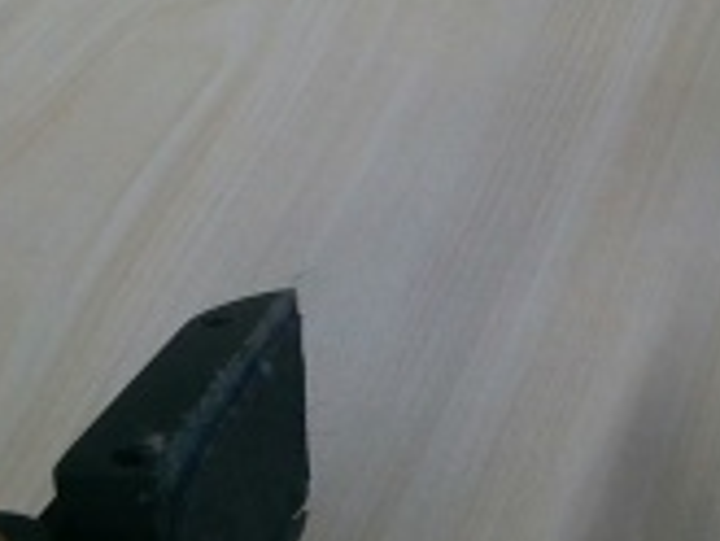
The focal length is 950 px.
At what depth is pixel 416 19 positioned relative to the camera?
230 mm

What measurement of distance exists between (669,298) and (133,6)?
0.149m

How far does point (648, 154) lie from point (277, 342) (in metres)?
0.129

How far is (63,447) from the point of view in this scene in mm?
184

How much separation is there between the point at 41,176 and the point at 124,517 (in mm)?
159

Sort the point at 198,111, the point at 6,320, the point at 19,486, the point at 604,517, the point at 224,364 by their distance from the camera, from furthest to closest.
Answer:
the point at 198,111 > the point at 6,320 > the point at 19,486 > the point at 604,517 > the point at 224,364

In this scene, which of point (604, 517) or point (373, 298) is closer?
point (604, 517)

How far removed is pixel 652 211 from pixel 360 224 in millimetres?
61

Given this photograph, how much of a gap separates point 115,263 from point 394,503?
79mm

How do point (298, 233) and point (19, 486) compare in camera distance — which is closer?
point (19, 486)

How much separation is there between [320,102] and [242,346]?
13.6 cm

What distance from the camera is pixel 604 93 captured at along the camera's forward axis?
8.26 inches

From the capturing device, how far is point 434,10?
231mm

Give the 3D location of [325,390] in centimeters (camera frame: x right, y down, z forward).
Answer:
(-0.6, 2.3, 18.2)

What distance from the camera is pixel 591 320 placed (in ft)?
0.594

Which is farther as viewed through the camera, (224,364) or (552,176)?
(552,176)

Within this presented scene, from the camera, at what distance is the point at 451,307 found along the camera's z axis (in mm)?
187

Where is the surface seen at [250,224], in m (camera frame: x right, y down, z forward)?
(-0.022, -0.009, 0.205)

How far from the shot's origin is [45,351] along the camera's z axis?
7.72 inches

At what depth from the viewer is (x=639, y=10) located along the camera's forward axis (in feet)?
0.727

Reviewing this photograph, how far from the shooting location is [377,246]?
7.77 inches

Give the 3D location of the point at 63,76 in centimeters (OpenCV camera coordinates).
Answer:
(-6.7, -4.5, 23.5)

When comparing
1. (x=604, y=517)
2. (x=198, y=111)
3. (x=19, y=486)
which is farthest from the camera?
(x=198, y=111)
